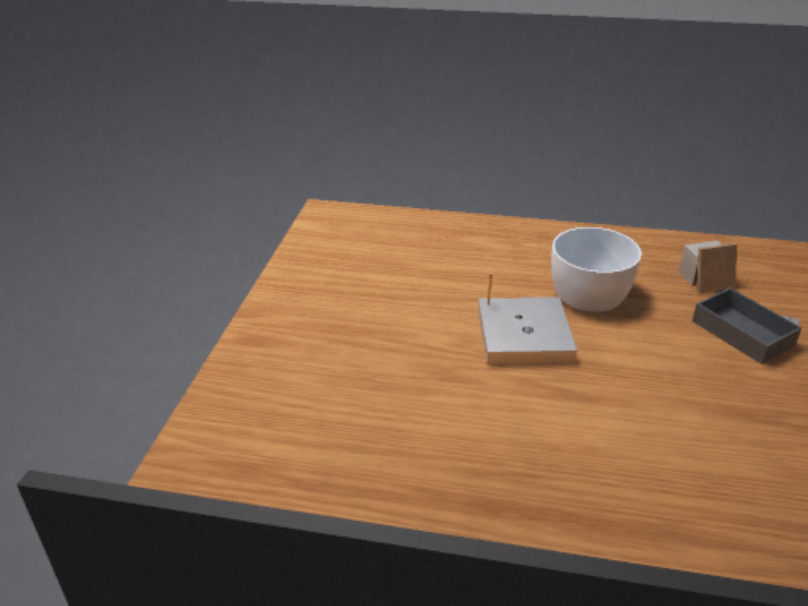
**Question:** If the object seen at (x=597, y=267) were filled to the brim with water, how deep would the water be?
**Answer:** 8.2 cm.

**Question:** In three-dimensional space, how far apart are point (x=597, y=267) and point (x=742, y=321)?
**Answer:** 24.5 cm.

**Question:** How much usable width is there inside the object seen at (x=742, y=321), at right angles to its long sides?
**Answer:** 7.5 cm.

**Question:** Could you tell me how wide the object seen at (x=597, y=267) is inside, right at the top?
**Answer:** 13.4 cm.

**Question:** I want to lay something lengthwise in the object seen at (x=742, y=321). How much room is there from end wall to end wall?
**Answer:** 12.2 cm.

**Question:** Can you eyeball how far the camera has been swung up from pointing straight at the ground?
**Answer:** 55 deg.

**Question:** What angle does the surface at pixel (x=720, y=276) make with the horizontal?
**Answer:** 71 deg.

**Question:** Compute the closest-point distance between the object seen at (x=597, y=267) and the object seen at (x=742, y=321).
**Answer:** 10.0 cm.

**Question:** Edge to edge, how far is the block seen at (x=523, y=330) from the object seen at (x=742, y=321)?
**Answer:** 20.5 cm.

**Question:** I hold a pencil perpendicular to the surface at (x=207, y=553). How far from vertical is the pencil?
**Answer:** 90 deg.

